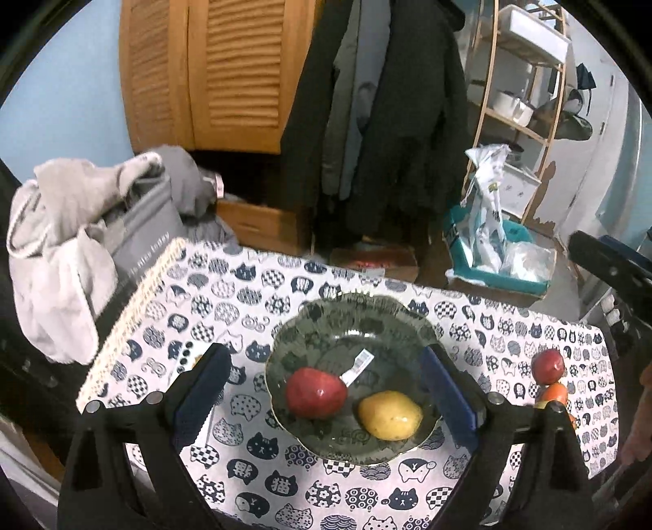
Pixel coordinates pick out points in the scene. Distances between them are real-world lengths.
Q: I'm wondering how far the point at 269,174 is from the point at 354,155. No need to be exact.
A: Roughly 46 cm
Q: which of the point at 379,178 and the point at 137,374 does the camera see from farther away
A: The point at 379,178
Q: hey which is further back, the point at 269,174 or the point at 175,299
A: The point at 269,174
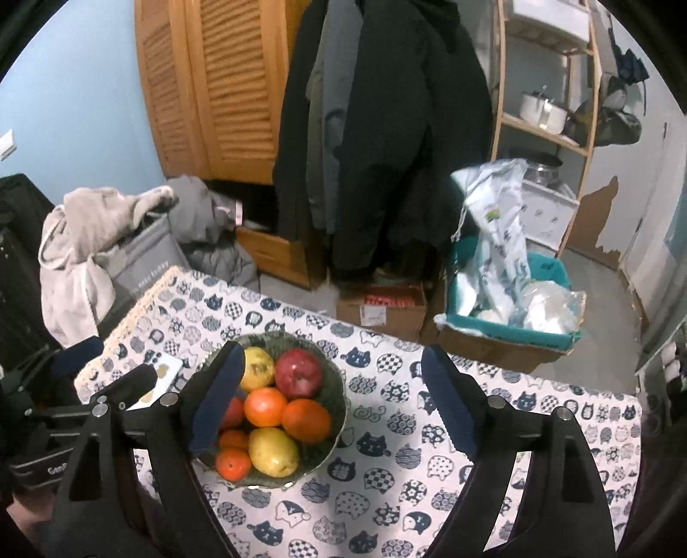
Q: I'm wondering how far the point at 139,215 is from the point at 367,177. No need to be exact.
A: Roughly 61 cm
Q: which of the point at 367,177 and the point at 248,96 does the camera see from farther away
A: The point at 248,96
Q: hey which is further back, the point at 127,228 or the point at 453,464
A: The point at 127,228
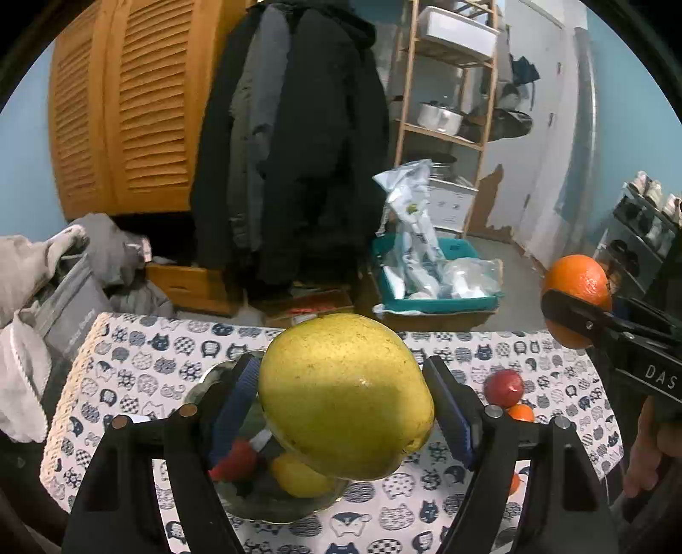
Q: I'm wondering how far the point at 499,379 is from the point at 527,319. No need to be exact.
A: Roughly 104 cm
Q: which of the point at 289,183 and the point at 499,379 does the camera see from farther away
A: The point at 289,183
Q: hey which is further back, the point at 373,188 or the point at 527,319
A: The point at 527,319
